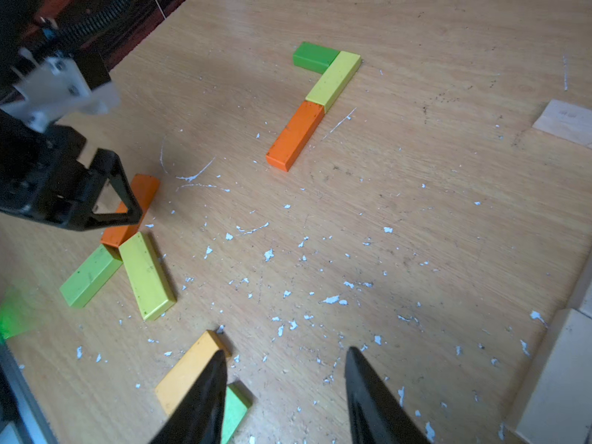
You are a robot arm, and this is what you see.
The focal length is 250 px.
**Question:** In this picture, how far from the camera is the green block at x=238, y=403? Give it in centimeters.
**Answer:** About 19.1cm

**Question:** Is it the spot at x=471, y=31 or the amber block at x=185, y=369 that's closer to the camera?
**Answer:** The amber block at x=185, y=369

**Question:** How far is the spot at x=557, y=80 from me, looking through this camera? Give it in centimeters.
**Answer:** About 28.2cm

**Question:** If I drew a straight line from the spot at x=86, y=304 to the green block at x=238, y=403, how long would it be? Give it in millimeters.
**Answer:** About 201mm

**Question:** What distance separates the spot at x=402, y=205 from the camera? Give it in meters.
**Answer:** About 0.249m

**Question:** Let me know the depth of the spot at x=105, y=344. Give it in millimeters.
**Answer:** About 237mm

